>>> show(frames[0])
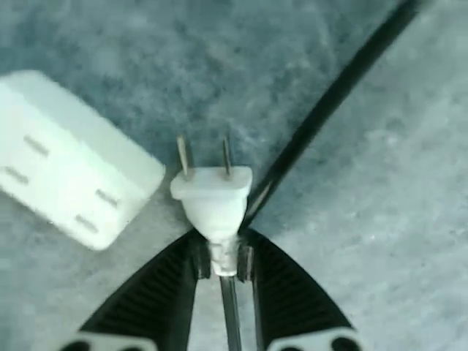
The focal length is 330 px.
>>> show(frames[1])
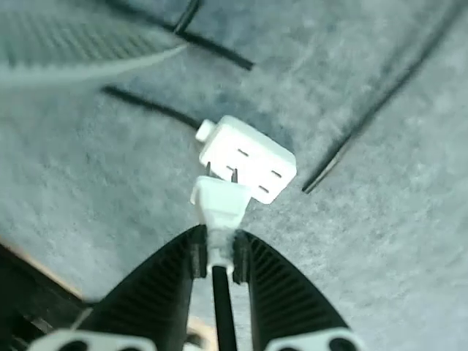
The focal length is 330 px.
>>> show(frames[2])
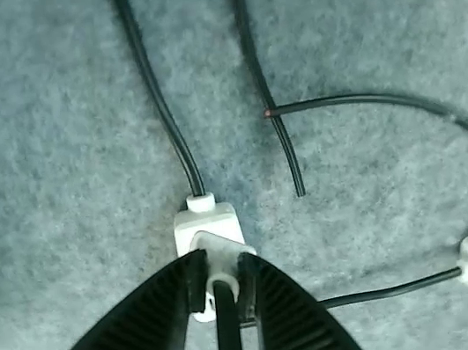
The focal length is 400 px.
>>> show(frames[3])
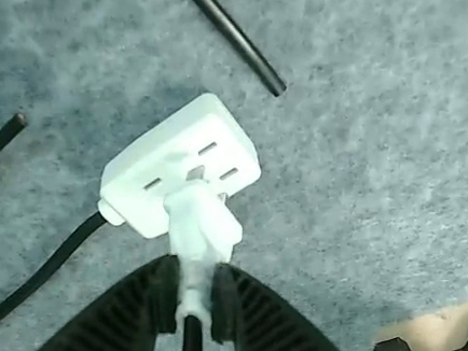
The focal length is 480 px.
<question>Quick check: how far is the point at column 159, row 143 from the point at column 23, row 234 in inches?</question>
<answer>That's roughly 2.9 in.</answer>
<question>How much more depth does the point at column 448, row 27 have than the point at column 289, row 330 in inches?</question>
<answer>Looks like 2.3 in.</answer>
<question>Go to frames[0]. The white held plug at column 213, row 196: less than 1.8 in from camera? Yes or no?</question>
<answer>no</answer>
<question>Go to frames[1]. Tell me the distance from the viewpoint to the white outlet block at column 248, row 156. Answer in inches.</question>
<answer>It's roughly 6.8 in from the lens.</answer>
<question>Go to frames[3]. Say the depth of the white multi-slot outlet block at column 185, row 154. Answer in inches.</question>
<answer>I'd estimate 5.9 in.</answer>
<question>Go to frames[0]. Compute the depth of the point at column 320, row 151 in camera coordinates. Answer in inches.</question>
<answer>Somewhere near 3.8 in.</answer>
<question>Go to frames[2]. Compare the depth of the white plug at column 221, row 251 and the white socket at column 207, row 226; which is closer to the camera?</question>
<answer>Should be the white plug.</answer>
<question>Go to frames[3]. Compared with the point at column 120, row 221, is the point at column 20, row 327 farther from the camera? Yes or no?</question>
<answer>yes</answer>
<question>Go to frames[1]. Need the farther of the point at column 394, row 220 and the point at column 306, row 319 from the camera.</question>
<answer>I'd go with the point at column 394, row 220.</answer>
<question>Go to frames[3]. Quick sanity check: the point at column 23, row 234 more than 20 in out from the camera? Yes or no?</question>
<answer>no</answer>
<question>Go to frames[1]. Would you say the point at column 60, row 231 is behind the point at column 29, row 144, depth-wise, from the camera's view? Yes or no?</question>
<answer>yes</answer>
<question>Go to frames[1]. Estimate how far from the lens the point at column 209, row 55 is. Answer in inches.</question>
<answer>Roughly 6.7 in from the viewpoint.</answer>
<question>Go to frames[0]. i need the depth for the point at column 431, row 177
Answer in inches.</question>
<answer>That's 3.8 in.</answer>
